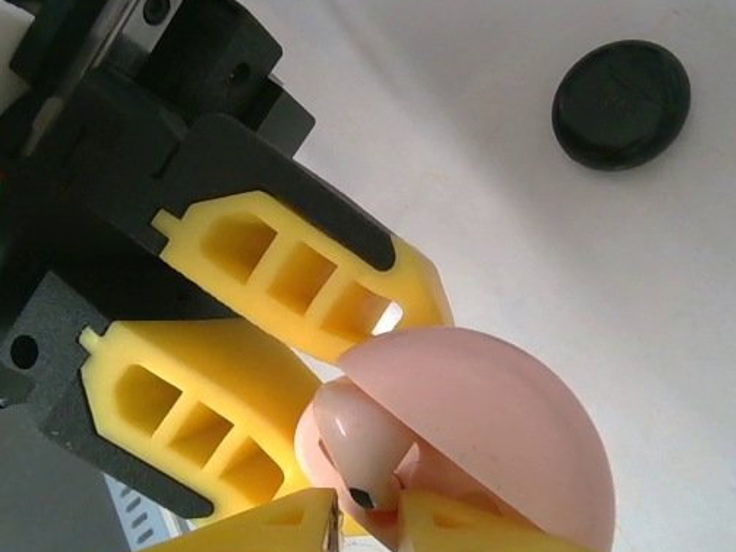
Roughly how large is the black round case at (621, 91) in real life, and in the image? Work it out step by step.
Real size: about 4.8 cm
Endpoints: (621, 41), (621, 170)
Size in pixels = 170 - 41 = 129 px
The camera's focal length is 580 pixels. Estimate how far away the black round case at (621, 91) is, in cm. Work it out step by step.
Depth = focal length * real size / size in pixels = 580 * 4.8 / 129 = 21.6 cm
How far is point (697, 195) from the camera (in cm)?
21.5
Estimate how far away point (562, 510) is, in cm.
7.4
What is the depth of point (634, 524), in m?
0.220
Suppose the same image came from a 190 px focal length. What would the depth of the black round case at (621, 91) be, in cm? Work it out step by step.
Depth = focal length * real size / size in pixels = 190 * 4.8 / 129 = 7.1 cm
